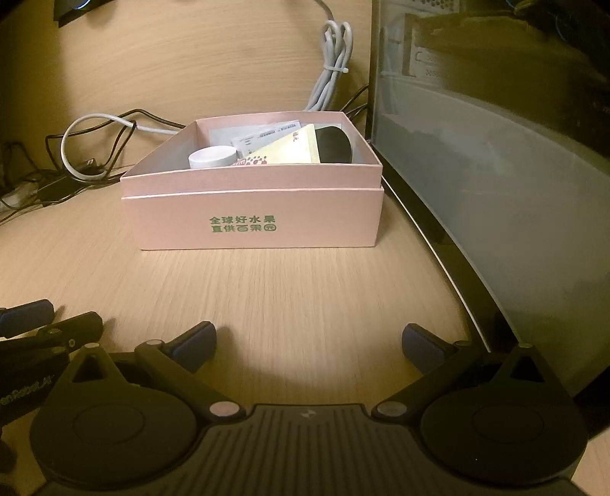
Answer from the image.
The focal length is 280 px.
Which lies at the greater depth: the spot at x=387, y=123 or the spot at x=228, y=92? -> the spot at x=228, y=92
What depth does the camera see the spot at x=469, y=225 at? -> 0.137 meters
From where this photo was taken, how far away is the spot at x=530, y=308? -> 0.089 meters
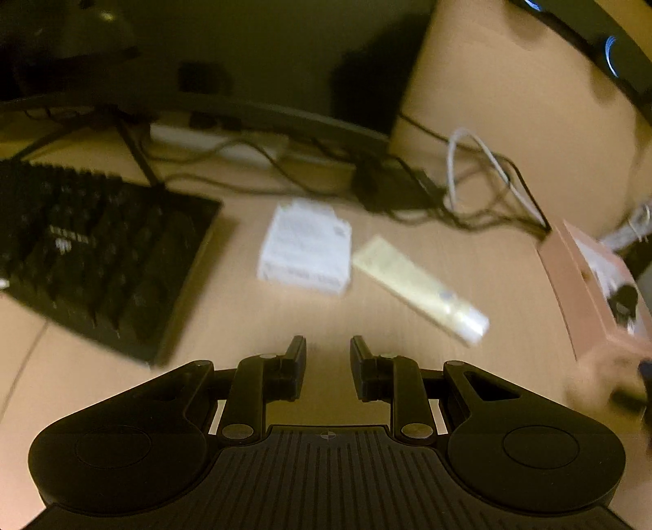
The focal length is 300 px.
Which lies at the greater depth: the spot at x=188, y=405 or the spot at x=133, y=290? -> the spot at x=133, y=290
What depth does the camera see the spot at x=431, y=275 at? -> 0.278 meters
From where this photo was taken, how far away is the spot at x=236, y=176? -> 0.307 meters
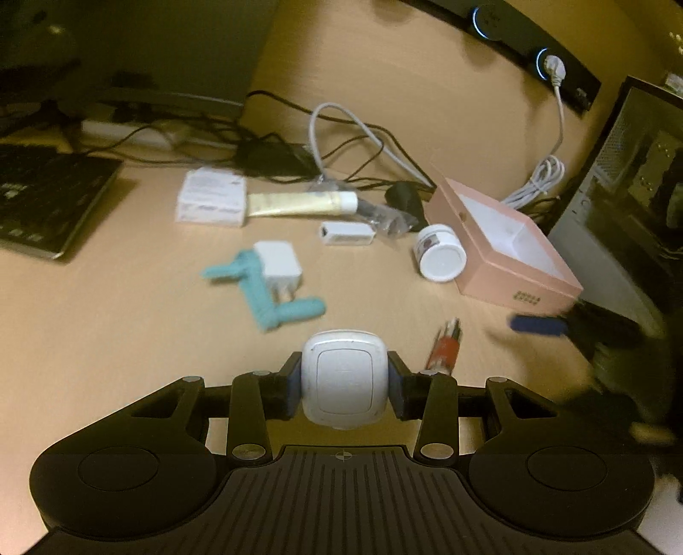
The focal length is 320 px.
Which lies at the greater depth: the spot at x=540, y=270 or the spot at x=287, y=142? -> the spot at x=287, y=142
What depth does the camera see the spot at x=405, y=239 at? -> 0.403 meters
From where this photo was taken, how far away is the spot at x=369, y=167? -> 0.493 meters
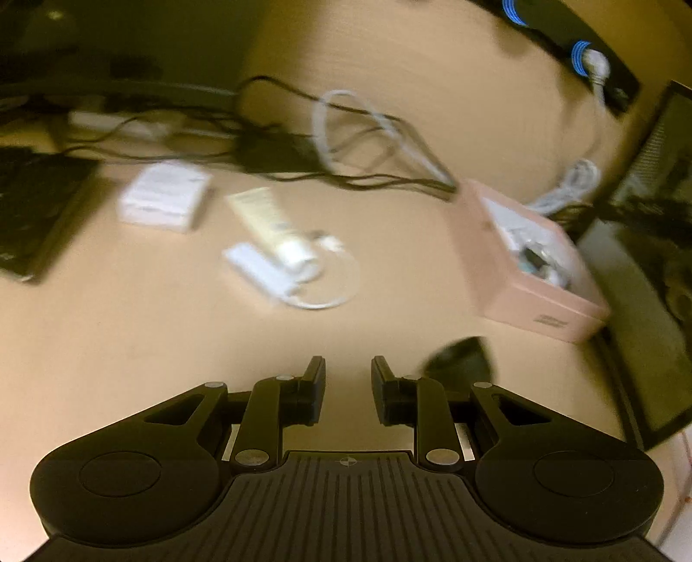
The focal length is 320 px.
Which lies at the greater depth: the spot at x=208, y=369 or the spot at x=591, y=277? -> the spot at x=591, y=277
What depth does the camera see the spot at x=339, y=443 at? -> 0.178 meters
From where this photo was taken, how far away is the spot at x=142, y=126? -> 0.309 meters
